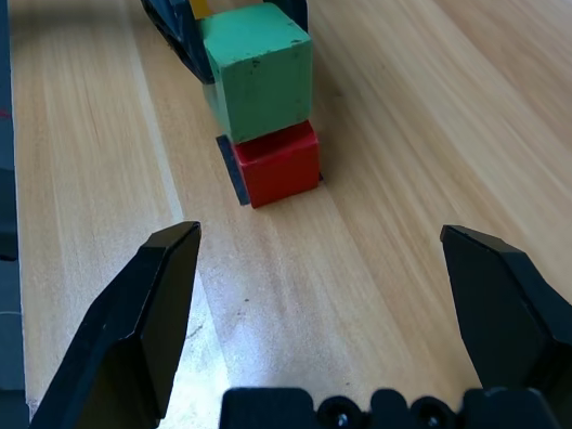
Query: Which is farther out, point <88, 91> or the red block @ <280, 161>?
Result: point <88, 91>
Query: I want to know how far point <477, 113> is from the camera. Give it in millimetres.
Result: approx. 258 mm
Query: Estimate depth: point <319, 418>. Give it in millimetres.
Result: approx. 59 mm
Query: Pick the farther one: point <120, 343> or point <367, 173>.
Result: point <367, 173>
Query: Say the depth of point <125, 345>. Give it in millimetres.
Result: approx. 79 mm
